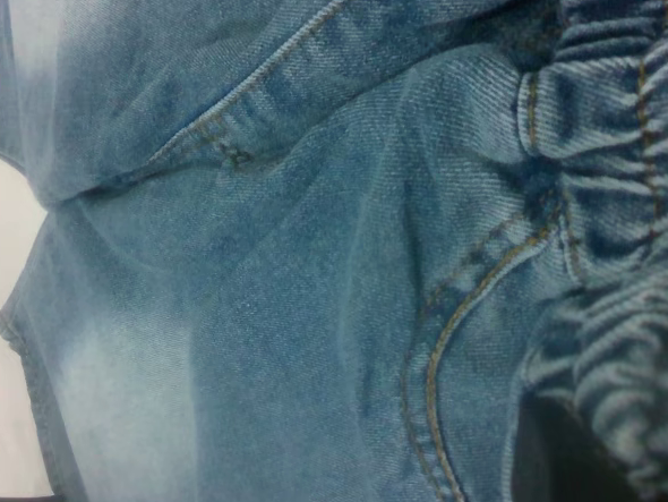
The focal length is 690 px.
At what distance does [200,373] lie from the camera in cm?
26.2

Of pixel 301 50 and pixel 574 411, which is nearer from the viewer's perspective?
pixel 574 411

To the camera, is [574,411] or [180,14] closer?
[574,411]

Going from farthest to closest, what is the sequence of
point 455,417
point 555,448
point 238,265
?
point 238,265
point 455,417
point 555,448

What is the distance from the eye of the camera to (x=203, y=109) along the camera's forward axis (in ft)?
0.774

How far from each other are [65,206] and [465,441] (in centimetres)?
25.0

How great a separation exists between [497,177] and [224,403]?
0.149m

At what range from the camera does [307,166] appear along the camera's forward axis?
8.00 inches

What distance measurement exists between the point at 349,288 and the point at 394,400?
3.3cm

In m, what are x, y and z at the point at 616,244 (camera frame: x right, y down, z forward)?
(0.053, -0.001, 0.131)

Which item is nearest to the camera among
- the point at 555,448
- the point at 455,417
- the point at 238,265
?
the point at 555,448

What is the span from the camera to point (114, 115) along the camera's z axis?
11.22 inches

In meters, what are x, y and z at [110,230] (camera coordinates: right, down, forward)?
(-0.100, -0.009, 0.306)

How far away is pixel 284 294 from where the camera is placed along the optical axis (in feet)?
0.726

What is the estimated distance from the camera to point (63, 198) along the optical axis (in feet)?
1.112

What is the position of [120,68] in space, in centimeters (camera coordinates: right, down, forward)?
(-8.8, -7.6, 28.7)

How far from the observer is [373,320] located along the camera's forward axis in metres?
0.186

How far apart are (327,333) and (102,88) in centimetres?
16.3

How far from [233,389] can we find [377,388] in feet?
0.258

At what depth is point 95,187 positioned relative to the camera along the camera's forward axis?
1.023ft

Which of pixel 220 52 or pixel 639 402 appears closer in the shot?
pixel 639 402

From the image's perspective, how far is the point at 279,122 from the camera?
0.211 metres

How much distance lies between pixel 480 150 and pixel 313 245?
0.071 metres
